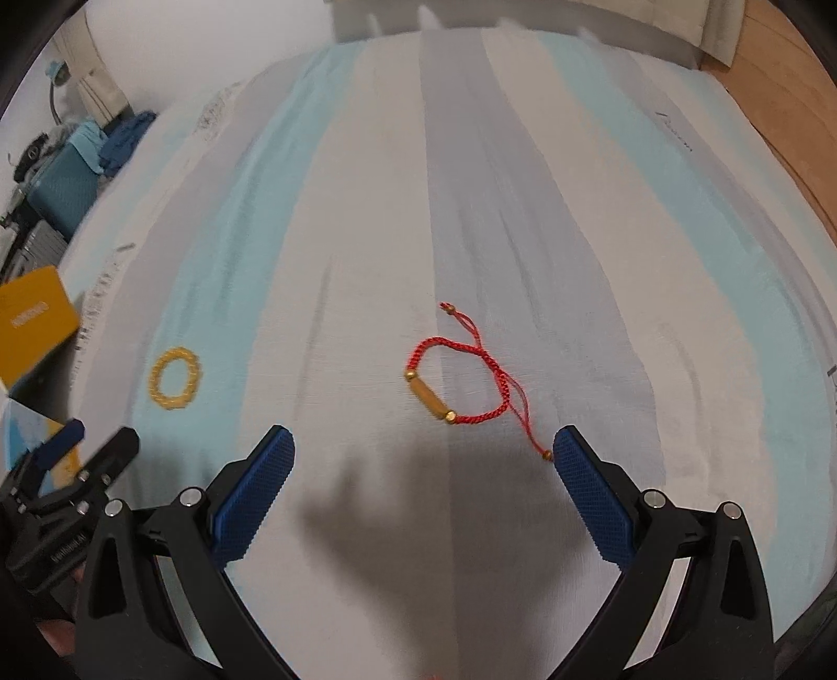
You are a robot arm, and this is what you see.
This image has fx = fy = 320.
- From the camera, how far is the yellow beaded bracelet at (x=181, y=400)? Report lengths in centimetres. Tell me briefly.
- 21.2 centimeters from the camera.
